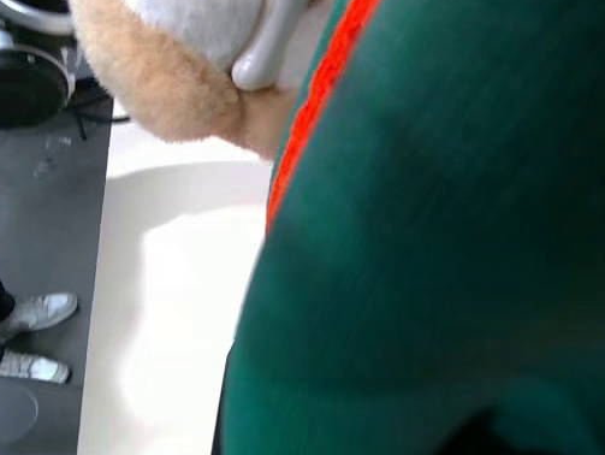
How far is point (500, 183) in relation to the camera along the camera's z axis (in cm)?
5.2

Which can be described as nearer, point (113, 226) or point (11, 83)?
point (11, 83)

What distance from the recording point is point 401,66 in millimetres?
61

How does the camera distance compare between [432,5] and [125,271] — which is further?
[125,271]

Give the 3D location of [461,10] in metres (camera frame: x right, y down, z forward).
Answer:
(0.020, -0.028, 0.059)

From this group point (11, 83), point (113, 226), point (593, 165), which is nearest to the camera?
point (593, 165)

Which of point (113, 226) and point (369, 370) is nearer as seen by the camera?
point (369, 370)

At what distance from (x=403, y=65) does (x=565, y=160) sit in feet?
0.08

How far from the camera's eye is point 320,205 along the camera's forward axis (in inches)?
2.31

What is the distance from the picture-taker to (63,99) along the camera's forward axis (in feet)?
1.04

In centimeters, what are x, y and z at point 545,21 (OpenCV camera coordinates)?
(3.0, -2.5, 5.6)

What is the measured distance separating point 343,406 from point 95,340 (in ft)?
1.08

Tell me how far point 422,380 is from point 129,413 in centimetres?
29.6

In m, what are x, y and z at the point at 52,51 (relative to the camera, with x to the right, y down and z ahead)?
(-0.157, -0.111, 0.290)

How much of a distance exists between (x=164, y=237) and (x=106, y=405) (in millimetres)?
139

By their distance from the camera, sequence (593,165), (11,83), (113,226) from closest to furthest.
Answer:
(593,165) < (11,83) < (113,226)

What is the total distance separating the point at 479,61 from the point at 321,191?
25 millimetres

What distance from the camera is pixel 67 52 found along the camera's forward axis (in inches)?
11.77

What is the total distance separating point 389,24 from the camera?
2.58 inches

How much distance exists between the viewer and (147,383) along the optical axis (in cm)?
32.0

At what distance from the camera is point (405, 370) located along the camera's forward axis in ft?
0.20

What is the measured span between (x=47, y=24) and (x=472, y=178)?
304 millimetres

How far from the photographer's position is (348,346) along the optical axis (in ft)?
0.19
